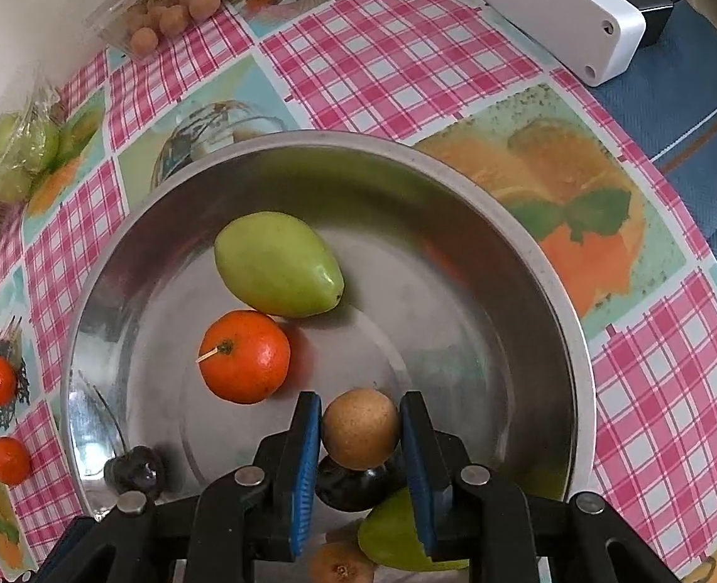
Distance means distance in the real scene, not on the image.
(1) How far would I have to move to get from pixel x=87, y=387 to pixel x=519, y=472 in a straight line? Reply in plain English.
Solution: Looks like 20 cm.
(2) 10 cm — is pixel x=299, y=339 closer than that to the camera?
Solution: nope
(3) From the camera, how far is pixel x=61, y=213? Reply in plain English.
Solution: Estimated at 22 cm.
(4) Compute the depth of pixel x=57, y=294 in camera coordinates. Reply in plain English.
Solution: Estimated at 21 cm.
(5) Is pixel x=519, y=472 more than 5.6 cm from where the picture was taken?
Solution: yep
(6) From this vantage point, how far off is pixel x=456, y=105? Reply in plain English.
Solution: Close to 17 cm.
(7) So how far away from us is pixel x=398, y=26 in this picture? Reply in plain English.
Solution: Close to 19 cm.
